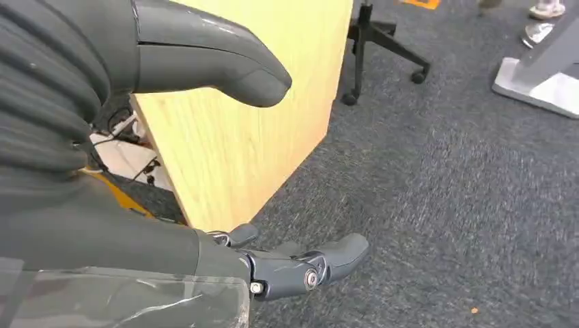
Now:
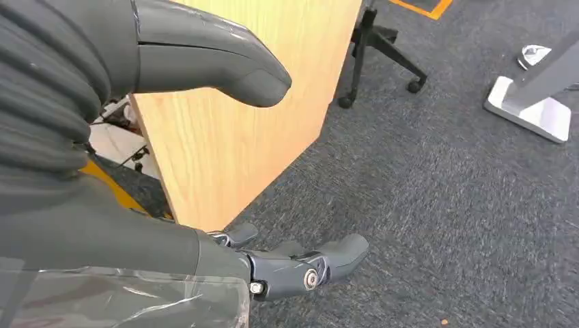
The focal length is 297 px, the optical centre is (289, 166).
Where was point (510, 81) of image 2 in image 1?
[516, 61]
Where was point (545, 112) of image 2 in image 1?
[559, 88]
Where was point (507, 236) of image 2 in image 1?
[532, 217]
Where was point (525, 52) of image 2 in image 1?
[529, 31]
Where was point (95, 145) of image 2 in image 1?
[106, 162]
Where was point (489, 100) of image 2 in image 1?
[496, 82]
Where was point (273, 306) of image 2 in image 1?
[295, 306]
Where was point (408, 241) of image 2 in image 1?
[427, 231]
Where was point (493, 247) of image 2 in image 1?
[518, 230]
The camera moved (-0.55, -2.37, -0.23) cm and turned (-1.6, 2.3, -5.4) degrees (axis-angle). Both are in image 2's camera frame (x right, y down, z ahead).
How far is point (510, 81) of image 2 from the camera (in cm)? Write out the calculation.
Same point in image 1: (516, 61)
Lens distortion: small
Corrected for the turn = (516, 61) rotated by (1.6, -2.3, 5.4) degrees = (509, 76)
Shift in y = 76 - 81 = -5 px, too small to triangulate
Depth by eye ~ 141.6 cm
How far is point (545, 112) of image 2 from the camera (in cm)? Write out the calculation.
Same point in image 1: (559, 88)
Lens distortion: small
Corrected for the turn = (559, 88) rotated by (1.6, -2.3, 5.4) degrees = (546, 107)
Shift in y = 107 - 112 = -5 px, too small to triangulate
Depth by eye ~ 131.8 cm
